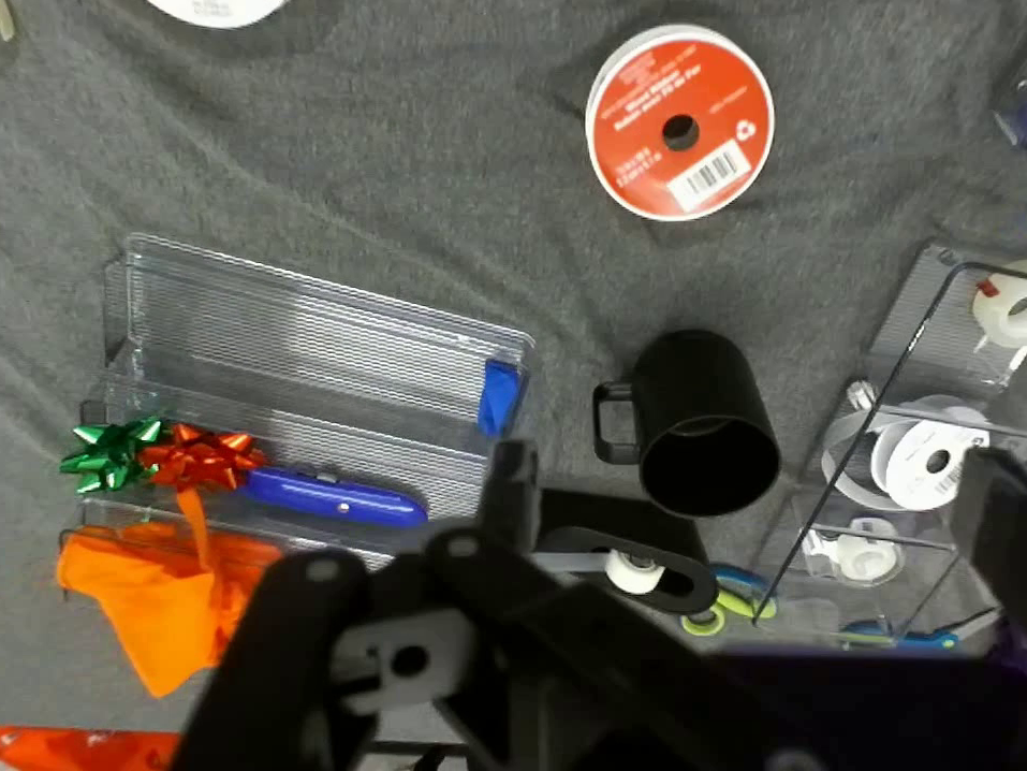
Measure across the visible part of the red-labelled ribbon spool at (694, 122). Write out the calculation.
Real size ≈ 10.1 cm
Opposite edges: (585, 122), (774, 122)
Size in pixels = 774 - 585 = 189 px
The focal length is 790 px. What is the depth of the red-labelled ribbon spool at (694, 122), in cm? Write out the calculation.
Depth = focal length · real size / size in pixels = 790 · 10.1 / 189 = 42.2 cm
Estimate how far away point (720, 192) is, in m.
0.44
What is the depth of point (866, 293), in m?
0.52
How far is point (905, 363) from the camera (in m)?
0.55
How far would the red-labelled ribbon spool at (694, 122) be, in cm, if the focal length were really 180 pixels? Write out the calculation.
Depth = focal length · real size / size in pixels = 180 · 10.1 / 189 = 9.6 cm
